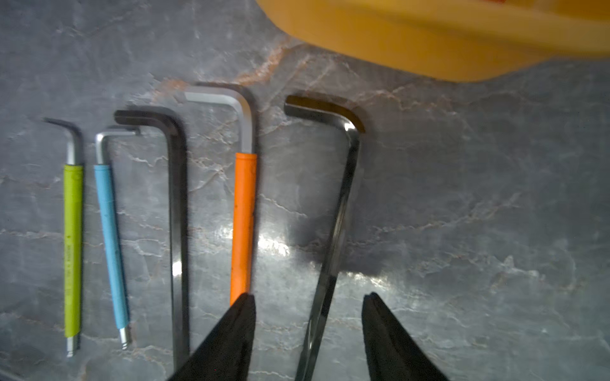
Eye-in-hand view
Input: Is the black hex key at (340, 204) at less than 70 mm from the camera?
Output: Nope
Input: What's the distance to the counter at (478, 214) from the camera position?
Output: 113 mm
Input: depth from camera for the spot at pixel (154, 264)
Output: 145 mm
